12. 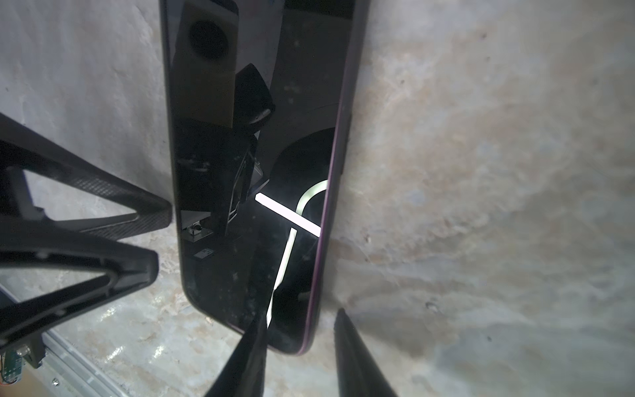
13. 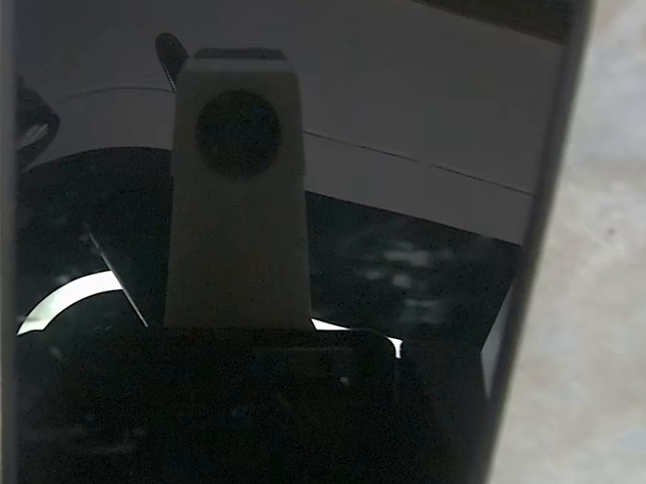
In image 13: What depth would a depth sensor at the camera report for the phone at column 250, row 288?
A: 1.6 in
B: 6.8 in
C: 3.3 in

C: 3.3 in

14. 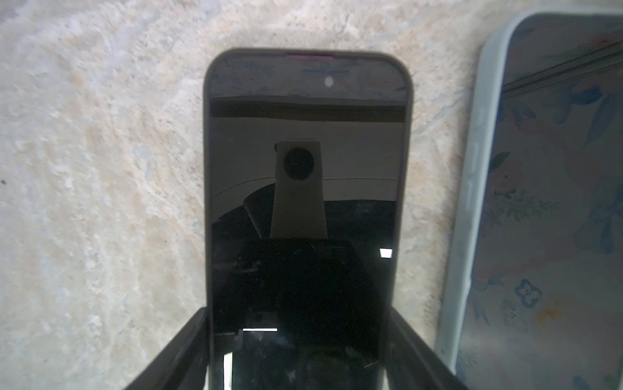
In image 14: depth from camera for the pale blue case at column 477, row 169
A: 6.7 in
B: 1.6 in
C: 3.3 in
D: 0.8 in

C: 3.3 in

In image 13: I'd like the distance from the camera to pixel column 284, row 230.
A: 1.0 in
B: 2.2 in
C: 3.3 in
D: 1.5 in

C: 3.3 in

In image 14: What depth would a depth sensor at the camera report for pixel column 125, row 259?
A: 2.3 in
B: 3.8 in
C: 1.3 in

B: 3.8 in

